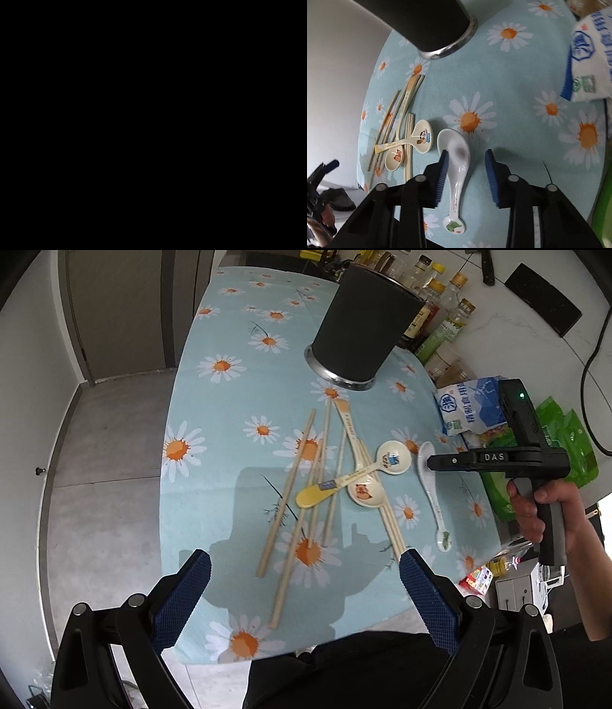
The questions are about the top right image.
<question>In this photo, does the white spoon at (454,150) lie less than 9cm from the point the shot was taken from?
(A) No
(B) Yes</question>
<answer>A</answer>
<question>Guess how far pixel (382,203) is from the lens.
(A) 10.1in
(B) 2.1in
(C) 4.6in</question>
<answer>B</answer>
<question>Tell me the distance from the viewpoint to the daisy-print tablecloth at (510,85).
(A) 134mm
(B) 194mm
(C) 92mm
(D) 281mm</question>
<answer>A</answer>
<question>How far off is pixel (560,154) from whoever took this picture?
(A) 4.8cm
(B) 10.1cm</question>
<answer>B</answer>
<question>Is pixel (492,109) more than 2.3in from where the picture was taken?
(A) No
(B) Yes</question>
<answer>B</answer>
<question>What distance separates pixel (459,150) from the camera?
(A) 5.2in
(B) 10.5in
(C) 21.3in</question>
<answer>A</answer>
